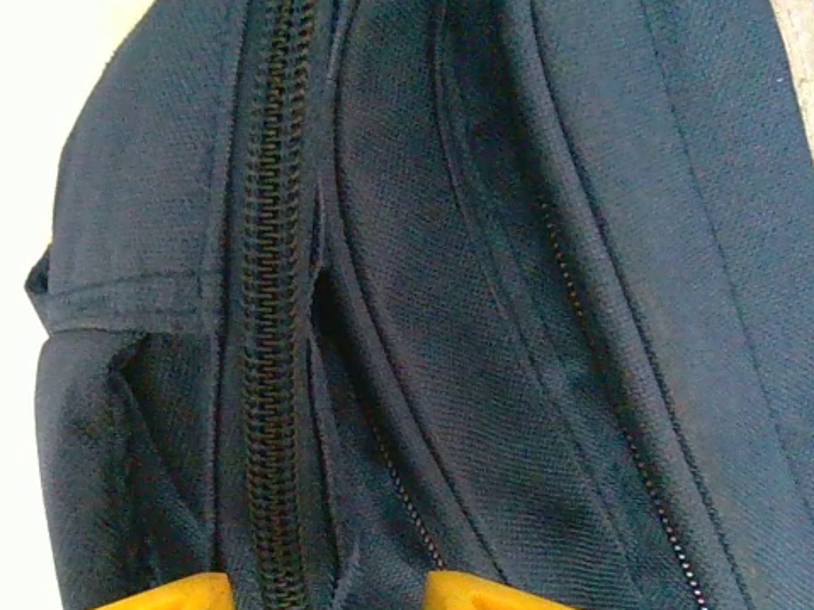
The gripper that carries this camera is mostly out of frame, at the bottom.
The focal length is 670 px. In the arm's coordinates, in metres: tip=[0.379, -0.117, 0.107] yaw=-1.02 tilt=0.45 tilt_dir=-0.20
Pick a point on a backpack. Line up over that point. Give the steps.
Backpack: at (446, 265)
Where the gripper would land: (322, 597)
Gap right in the image ≈ 0.026 m
Gap up in the image ≈ 0.046 m
Image right, in the arm's axes = (cos(yaw), sin(yaw)) = (cos(-1.02), sin(-1.02)) = (0.523, -0.852)
Image up, in the arm's axes = (-sin(yaw), cos(yaw)) = (0.852, 0.523)
Move = gap right · image right + gap up · image up = 0.026 · (0.523, -0.852) + 0.046 · (0.852, 0.523) = (0.053, 0.002) m
New position = tip + move = (0.379, -0.117) + (0.053, 0.002) = (0.432, -0.115) m
Distance to move = √(0.053² + 0.002²) = 0.053 m
Lined up to begin with (within 0.02 m)? 0.053 ≥ 0.02, so no
